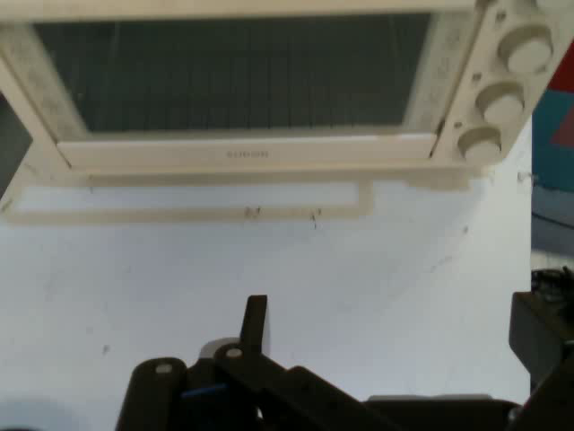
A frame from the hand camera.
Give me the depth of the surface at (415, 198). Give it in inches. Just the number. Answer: 24.6
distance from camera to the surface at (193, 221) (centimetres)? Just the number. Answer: 61.6
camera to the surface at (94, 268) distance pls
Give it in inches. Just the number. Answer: 23.2
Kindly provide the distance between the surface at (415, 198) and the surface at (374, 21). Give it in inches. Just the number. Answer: 9.3
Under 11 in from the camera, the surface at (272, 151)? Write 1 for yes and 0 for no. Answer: 0
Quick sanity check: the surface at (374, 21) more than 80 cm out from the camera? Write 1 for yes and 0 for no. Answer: 0
